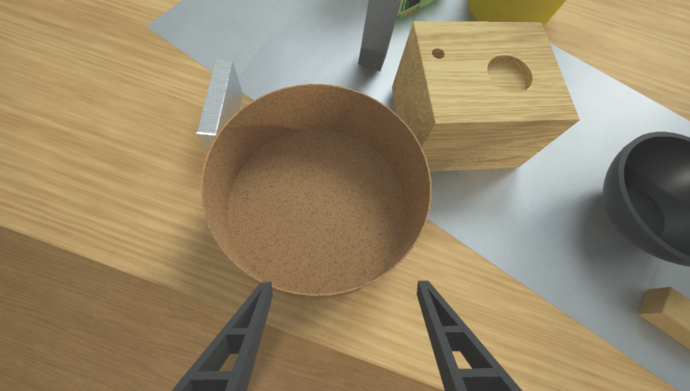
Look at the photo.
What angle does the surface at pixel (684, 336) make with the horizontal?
approx. 90 degrees
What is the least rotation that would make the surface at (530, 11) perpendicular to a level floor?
approx. 3 degrees
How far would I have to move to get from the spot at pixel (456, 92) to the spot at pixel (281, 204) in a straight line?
approx. 15.5 cm
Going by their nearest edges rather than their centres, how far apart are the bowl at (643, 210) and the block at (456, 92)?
approx. 5.2 cm
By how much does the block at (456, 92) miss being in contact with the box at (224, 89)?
approx. 14.3 cm
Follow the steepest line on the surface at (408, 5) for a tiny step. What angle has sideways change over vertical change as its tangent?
approx. 0 degrees
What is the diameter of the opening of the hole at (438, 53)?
approx. 1.0 cm
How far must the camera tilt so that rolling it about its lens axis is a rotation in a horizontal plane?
approx. 22 degrees
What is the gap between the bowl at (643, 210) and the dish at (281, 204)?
approx. 15.2 cm
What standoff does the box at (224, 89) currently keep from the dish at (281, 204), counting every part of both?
approx. 1.4 cm
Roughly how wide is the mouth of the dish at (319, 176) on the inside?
approx. 14.7 cm
